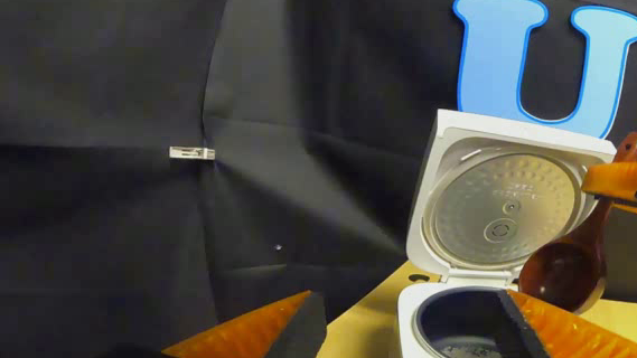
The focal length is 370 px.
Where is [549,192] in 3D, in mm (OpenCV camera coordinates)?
(268, 26, 359)

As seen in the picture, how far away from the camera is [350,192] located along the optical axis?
0.80m

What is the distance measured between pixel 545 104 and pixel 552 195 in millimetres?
240

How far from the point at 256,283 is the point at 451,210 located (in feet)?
1.94

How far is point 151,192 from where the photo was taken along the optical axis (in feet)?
2.11

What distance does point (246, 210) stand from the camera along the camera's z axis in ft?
2.62

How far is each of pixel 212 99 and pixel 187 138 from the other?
0.331 feet

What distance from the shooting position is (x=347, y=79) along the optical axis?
0.70 m

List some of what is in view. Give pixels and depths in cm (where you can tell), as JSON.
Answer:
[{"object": "wooden spoon", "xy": [575, 261]}, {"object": "rice cooker", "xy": [468, 352], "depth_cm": 43.1}]

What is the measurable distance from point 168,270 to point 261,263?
0.23 metres

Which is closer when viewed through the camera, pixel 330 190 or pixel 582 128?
pixel 582 128

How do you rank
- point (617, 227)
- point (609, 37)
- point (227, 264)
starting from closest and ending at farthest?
point (609, 37) → point (617, 227) → point (227, 264)

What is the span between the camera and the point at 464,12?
0.52 metres

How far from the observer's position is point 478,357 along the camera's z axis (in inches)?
16.40

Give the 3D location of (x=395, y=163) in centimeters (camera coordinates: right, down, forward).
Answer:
(15.3, -3.3, 69.9)

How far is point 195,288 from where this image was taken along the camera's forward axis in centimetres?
74.6

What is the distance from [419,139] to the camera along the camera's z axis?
2.135ft
